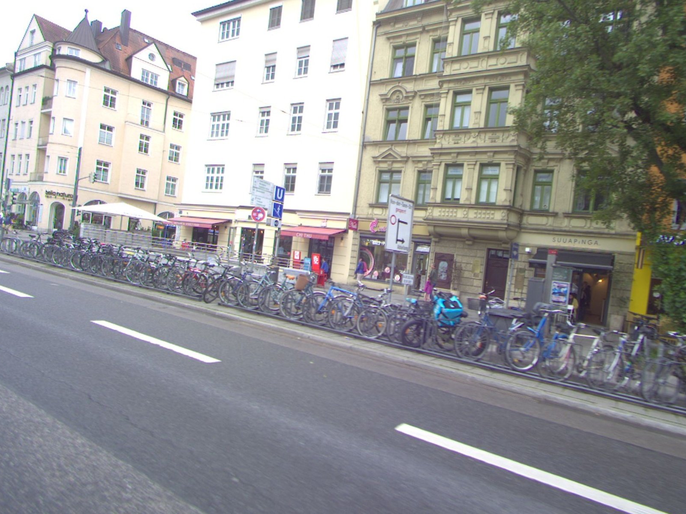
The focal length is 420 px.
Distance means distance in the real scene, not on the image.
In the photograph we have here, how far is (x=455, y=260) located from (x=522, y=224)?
3.44 metres

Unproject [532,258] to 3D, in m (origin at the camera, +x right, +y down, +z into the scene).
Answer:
(8.46, 0.05, 18.36)

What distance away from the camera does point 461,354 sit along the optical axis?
724 cm

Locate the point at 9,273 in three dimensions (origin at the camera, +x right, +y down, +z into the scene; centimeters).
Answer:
(-998, 48, 1331)

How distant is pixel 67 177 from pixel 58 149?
2.84m

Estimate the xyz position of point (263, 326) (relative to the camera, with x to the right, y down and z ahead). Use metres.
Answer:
(-1.71, 1.45, 9.19)

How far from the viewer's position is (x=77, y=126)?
45466 mm

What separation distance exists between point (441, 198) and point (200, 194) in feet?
63.7

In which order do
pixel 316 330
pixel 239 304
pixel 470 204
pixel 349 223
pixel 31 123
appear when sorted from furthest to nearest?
pixel 31 123 → pixel 349 223 → pixel 470 204 → pixel 239 304 → pixel 316 330

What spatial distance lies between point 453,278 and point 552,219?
5065mm

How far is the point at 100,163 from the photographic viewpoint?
51.2m

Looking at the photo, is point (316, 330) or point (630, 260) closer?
point (316, 330)

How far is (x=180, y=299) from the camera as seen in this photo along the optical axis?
37.6ft

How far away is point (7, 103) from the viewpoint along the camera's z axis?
179ft

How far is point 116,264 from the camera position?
536 inches

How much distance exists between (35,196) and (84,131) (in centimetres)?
852

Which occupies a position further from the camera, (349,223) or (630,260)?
(349,223)

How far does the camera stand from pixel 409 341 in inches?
314

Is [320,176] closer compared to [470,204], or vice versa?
[470,204]

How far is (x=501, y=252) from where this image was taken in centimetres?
2214

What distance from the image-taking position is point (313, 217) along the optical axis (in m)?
25.6

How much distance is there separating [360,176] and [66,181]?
119ft

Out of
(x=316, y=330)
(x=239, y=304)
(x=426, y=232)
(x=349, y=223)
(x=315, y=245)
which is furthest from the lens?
(x=315, y=245)
